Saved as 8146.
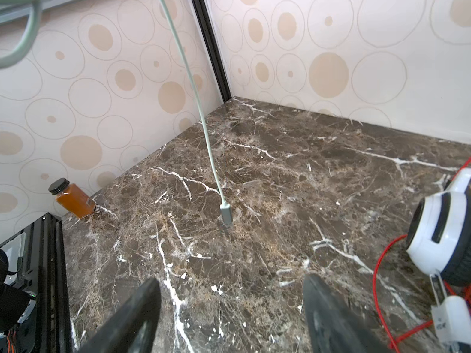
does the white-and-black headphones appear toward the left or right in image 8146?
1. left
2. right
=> 2
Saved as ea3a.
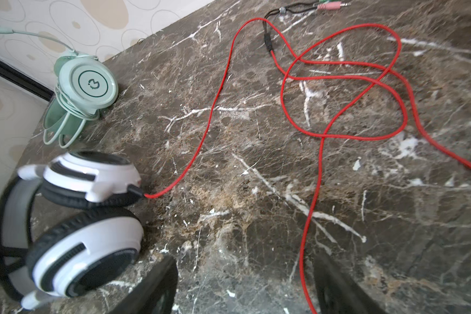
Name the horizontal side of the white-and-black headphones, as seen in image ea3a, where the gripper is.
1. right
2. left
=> 1
